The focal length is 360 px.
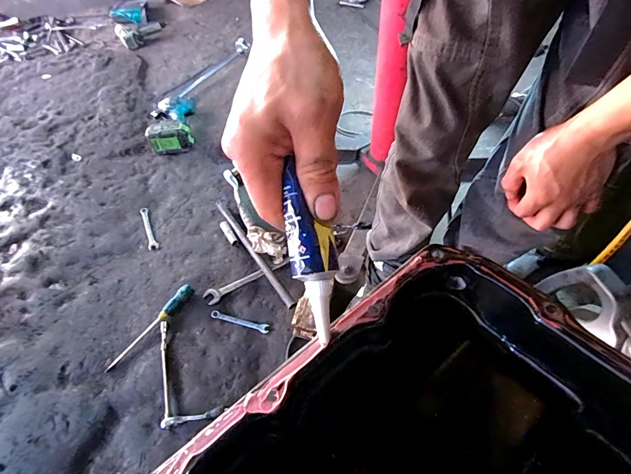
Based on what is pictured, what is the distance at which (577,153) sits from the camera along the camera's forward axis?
0.39m

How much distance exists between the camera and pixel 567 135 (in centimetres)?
38.5

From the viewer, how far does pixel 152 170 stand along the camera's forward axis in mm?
1200

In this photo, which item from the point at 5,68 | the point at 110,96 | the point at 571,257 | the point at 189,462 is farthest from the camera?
the point at 5,68

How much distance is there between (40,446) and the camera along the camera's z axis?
68.1 centimetres

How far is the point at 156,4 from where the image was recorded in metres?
2.04

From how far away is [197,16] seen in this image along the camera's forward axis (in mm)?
1991

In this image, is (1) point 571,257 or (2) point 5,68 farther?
(2) point 5,68

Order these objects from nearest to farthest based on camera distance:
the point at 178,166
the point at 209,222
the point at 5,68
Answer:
1. the point at 209,222
2. the point at 178,166
3. the point at 5,68

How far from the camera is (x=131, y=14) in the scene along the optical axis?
76.37 inches

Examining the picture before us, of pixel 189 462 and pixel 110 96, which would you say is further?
pixel 110 96

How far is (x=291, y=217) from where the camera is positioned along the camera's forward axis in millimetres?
218

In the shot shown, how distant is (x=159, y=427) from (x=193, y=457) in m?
0.63

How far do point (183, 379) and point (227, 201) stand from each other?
0.52 metres

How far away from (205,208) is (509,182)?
84.3 centimetres

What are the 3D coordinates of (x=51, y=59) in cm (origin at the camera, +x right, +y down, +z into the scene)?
(-121.4, -81.7, 166.2)

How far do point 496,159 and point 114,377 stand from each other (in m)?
0.84

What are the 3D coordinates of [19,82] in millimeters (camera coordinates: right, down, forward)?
(-1244, -650, 1520)

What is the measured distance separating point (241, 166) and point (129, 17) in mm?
2248

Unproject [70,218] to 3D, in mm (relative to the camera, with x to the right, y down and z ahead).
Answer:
(-702, -54, 1034)

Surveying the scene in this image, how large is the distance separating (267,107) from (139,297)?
0.84 meters

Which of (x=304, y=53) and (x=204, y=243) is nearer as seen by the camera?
(x=304, y=53)

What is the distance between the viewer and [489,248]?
23.21 inches
